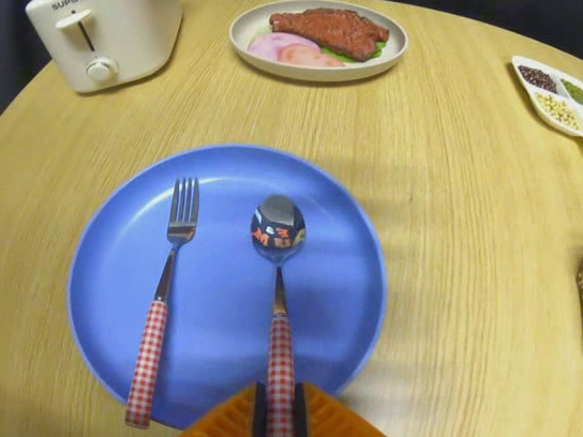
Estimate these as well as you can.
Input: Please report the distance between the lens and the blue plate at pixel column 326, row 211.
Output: About 0.248 m from the camera.
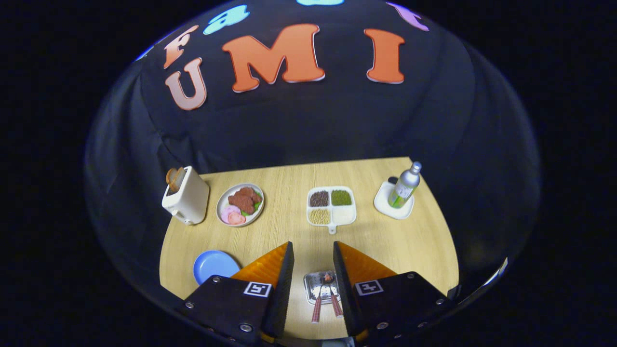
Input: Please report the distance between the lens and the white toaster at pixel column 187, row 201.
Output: About 0.439 m from the camera.
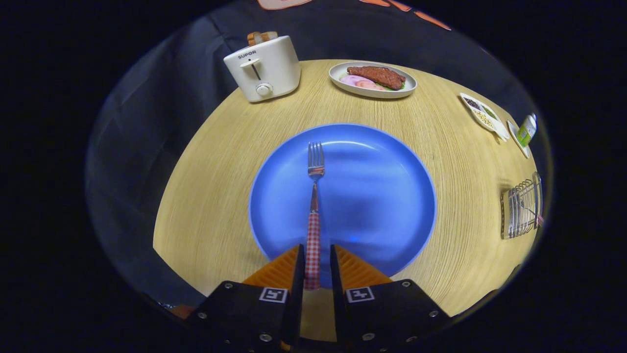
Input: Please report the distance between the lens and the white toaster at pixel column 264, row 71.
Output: About 0.231 m from the camera.
